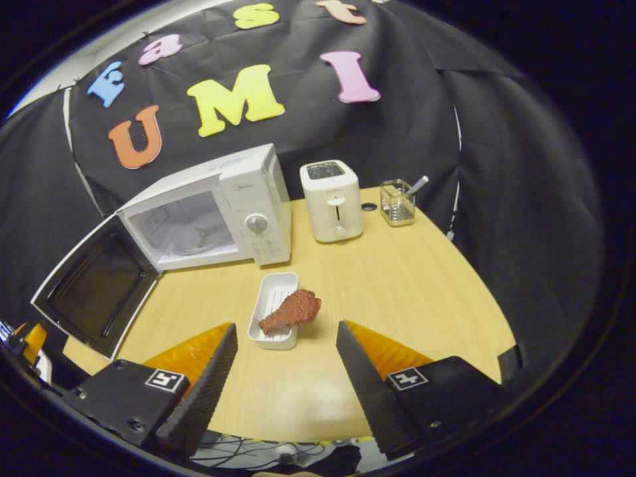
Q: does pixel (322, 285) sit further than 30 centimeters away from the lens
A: Yes.
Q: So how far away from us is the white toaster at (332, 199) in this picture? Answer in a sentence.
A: Its depth is about 45.6 centimeters.
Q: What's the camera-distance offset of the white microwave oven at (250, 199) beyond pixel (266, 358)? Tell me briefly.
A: 7.9 centimeters more distance.
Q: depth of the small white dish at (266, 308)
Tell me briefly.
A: Roughly 36.1 centimeters from the viewpoint.
